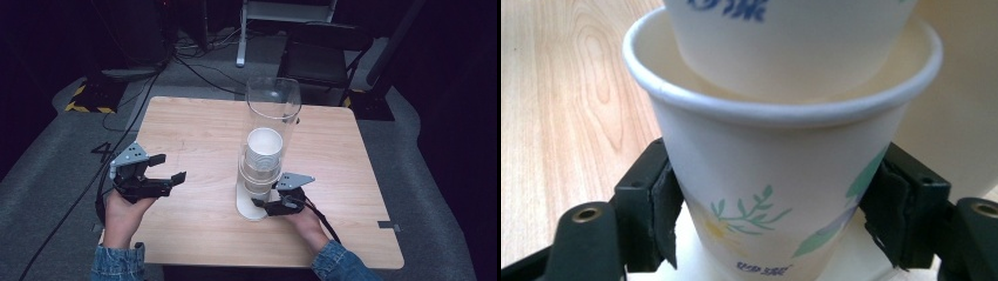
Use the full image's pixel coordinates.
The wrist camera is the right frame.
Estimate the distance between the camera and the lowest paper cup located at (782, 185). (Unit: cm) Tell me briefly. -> 5.5 centimetres, roughly.
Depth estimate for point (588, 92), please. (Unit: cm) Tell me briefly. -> About 20.8 centimetres.
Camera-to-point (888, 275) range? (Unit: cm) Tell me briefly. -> Roughly 12.1 centimetres from the viewpoint.
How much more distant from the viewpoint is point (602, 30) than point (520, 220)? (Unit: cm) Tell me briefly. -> Something like 12.0 centimetres.
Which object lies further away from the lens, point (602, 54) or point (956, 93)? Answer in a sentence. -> I'd go with point (602, 54).
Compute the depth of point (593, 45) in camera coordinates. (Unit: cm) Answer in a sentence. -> I'd estimate 24.8 centimetres.
